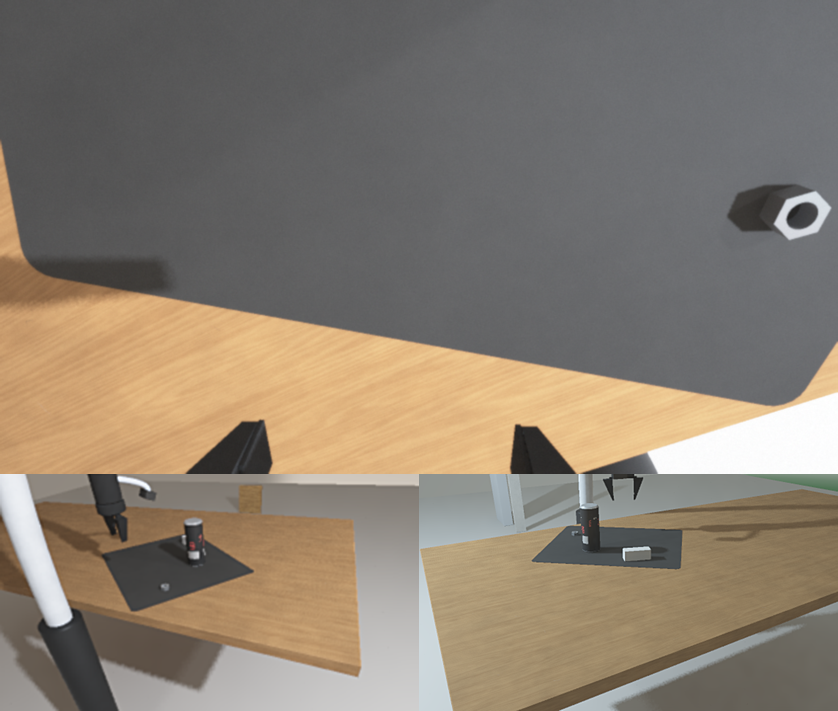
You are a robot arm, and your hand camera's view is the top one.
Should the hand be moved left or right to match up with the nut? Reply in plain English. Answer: Hmm, right.
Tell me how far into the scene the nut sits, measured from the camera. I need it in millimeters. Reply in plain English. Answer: 193 mm.
